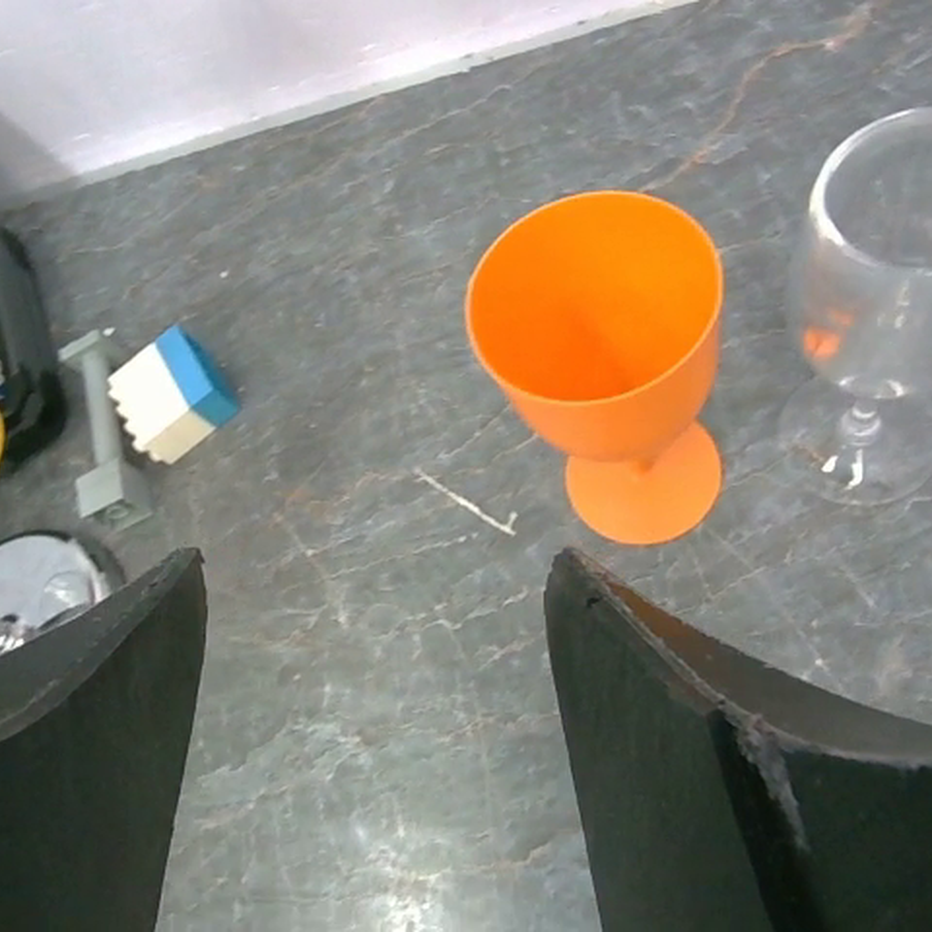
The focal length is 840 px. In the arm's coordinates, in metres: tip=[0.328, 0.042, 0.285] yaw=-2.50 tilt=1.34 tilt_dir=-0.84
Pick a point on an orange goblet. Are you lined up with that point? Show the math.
Orange goblet: at (597, 276)
Spot straight below the gripper: (608, 740)
Offset right in the image ≈ 0.033 m
Offset up in the image ≈ 0.154 m
Image right, in the arm's axes = (cos(yaw), sin(yaw)) = (cos(-2.50), sin(-2.50)) = (-0.801, -0.598)
Image up, in the arm's axes = (-sin(yaw), cos(yaw)) = (0.598, -0.801)
Move = offset right × image right + offset up × image up = 0.033 × (-0.801, -0.598) + 0.154 × (0.598, -0.801) = (0.066, -0.143) m
New position = tip + move = (0.328, 0.042) + (0.066, -0.143) = (0.394, -0.101) m
Distance to move = √(0.066² + (-0.143)²) = 0.157 m
Lined up (within 0.02 m)? 0.157 ≥ 0.02, so no
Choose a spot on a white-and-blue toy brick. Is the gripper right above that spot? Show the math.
White-and-blue toy brick: at (167, 387)
Spot straight below the gripper: (608, 740)
Offset right in the image ≈ -0.238 m
Offset up in the image ≈ 0.216 m
Image right, in the arm's axes = (cos(yaw), sin(yaw)) = (cos(-2.50), sin(-2.50)) = (-0.801, -0.598)
Image up, in the arm's axes = (-sin(yaw), cos(yaw)) = (0.598, -0.801)
Move = offset right × image right + offset up × image up = -0.238 × (-0.801, -0.598) + 0.216 × (0.598, -0.801) = (0.320, -0.031) m
New position = tip + move = (0.328, 0.042) + (0.320, -0.031) = (0.648, 0.011) m
Distance to move = √(0.320² + (-0.031)²) = 0.321 m
Lined up (within 0.02 m)? 0.321 ≥ 0.02, so no
